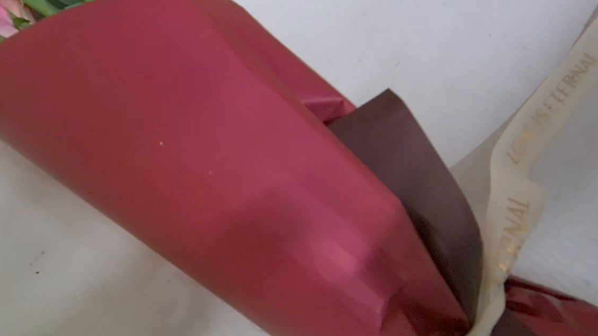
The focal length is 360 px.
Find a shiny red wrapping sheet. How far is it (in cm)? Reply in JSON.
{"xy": [146, 94], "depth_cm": 12.3}
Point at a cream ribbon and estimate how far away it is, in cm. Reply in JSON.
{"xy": [550, 105], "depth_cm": 22.6}
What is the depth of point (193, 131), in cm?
12.2
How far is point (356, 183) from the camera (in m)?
0.122
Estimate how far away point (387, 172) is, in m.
0.130
